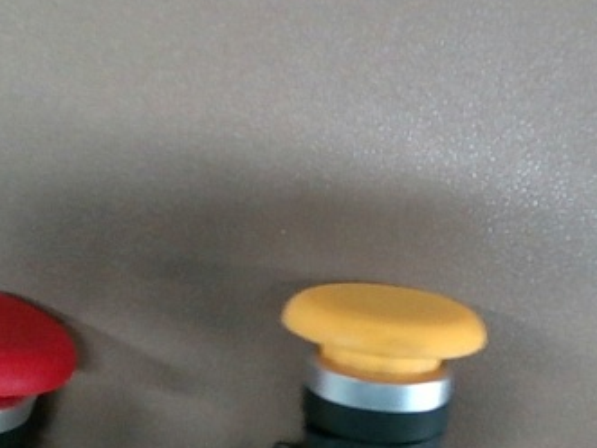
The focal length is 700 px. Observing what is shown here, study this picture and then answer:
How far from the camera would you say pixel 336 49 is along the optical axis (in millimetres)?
152

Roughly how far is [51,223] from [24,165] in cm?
1.3

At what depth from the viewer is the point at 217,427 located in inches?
6.25

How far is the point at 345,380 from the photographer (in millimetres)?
129

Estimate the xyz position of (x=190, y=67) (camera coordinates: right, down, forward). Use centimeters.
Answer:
(-2.2, -3.3, 15.6)

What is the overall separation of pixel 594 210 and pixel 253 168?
0.075 meters

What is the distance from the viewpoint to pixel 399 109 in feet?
0.496

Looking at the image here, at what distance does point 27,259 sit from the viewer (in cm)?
16.2

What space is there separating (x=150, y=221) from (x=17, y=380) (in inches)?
1.66

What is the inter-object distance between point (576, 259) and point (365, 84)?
0.196 ft

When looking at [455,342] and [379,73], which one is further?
[379,73]

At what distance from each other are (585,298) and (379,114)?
61 millimetres

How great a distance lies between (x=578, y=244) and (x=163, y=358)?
0.096 m

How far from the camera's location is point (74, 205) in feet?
0.526

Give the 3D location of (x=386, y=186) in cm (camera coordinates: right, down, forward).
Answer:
(1.9, -0.8, 15.2)

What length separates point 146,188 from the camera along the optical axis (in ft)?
0.519

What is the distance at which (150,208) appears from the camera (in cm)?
15.8

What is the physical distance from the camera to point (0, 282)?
16.3cm

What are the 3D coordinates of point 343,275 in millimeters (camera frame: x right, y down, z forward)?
(10, 11, 154)

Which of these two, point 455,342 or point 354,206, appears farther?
point 354,206

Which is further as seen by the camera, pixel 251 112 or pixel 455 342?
pixel 251 112
